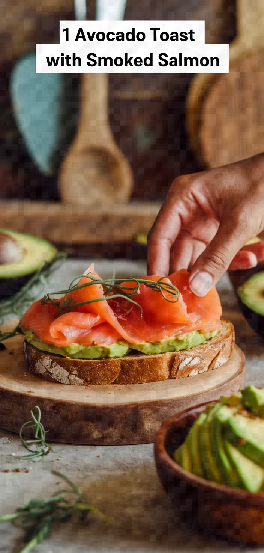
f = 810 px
Operator: Quick question, how long is the toasted bread crust? Answer in mm.
Robot: 134
Operator: Let me know the depth of the toasted bread crust. Answer in mm.
Robot: 537
Operator: I'm curious how long the avocado toast is. Answer in mm.
Robot: 141
